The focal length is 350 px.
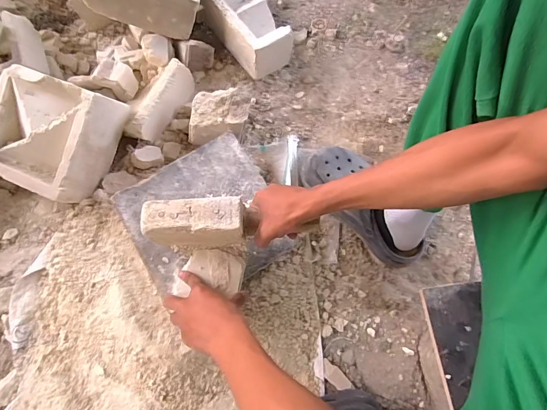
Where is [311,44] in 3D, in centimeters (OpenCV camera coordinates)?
(8.7, -36.8, 78.4)

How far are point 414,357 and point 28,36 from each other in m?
0.944

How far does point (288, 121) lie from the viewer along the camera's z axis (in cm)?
74.6

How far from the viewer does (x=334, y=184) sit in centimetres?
43.9

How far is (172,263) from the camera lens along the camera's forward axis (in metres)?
0.591

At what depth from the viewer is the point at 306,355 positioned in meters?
0.607

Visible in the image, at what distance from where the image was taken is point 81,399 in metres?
0.557

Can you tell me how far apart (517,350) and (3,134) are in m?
0.830

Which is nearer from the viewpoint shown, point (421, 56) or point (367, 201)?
point (367, 201)

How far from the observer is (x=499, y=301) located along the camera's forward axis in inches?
15.42

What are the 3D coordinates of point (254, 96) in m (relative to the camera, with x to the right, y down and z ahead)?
(-0.040, -0.239, 0.765)

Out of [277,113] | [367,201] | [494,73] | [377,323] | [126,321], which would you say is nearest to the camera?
[494,73]

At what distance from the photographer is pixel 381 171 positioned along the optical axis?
0.406 meters

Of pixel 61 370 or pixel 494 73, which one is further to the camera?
pixel 61 370

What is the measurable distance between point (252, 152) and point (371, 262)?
1.038 feet

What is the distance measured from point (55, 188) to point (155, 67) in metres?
0.314

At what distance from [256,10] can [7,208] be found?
2.024 feet

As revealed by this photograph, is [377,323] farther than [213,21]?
No

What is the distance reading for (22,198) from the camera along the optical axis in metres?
0.680

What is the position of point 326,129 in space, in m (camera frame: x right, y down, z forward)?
(0.113, -0.161, 0.739)

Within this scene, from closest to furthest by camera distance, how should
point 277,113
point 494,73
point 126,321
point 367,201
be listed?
point 494,73, point 367,201, point 126,321, point 277,113

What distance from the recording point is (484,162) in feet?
1.090

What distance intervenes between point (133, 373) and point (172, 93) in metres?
0.488
